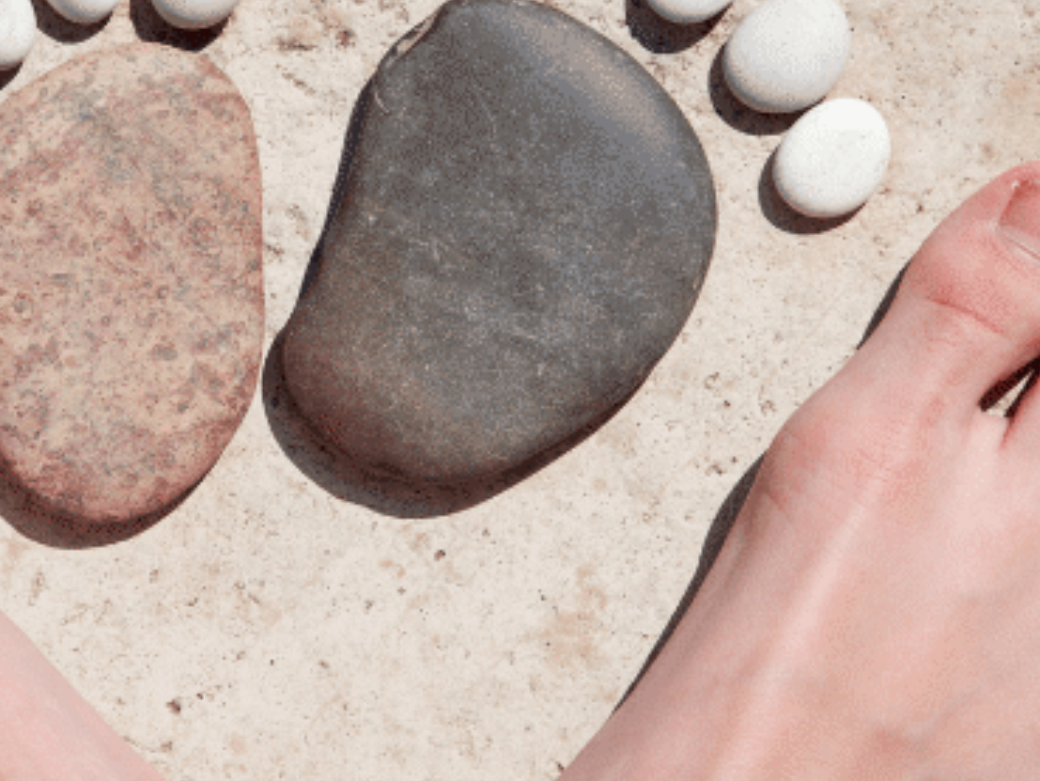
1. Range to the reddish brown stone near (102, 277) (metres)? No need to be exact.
roughly 0.36 metres
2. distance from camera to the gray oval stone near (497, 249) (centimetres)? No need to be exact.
roughly 36 centimetres
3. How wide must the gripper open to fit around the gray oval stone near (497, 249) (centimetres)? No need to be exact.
roughly 7 centimetres
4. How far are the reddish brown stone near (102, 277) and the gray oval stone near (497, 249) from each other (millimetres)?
roughly 76 millimetres
